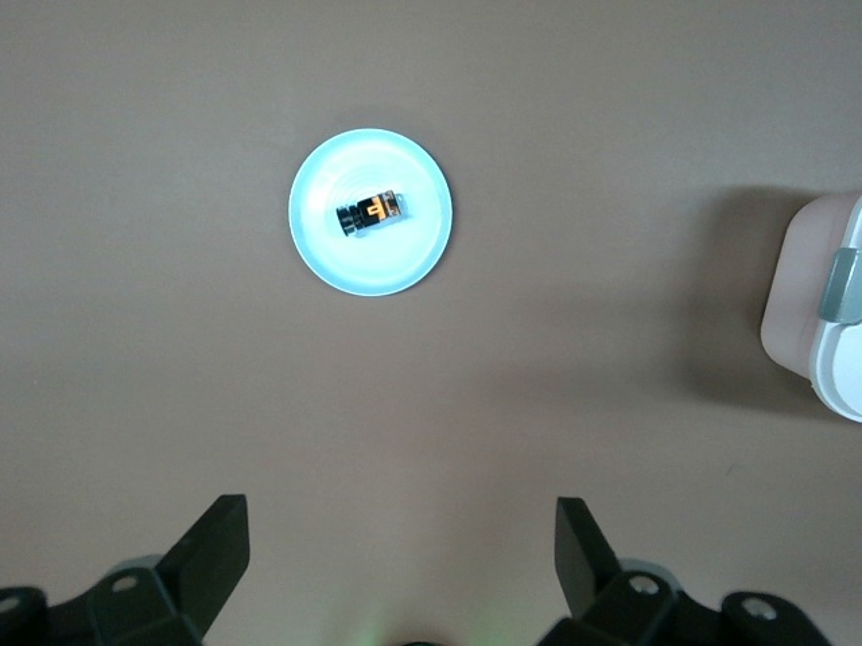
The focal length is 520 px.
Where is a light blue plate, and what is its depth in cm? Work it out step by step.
Pixel: (360, 164)
Opposite edges: (370, 129), (370, 295)
Span in the image = 295 − 129 = 166 px
True span ≈ 18.4 cm
Distance = focal length × true span / span in the image = 520 × 18.4 / 166 = 57.6 cm
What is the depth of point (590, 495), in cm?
65.4
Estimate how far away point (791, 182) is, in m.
0.58
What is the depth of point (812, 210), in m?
0.54
